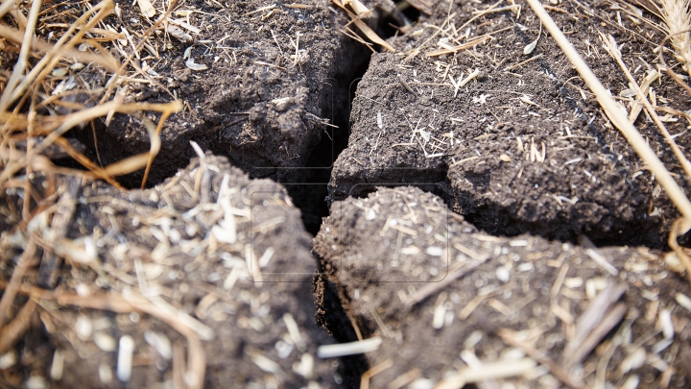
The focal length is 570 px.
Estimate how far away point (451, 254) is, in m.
0.21
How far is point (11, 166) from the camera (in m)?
0.22
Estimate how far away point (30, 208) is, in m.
0.21
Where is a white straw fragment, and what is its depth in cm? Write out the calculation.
Pixel: (348, 348)
Edges: (317, 353), (381, 342)
Apparent span = sqrt((381 - 317)^2 + (353 - 342)^2) = 65 px
True span ≈ 2.4 cm
Distance = focal length * true span / apparent span = 570 * 2.4 / 65 = 21.0 cm
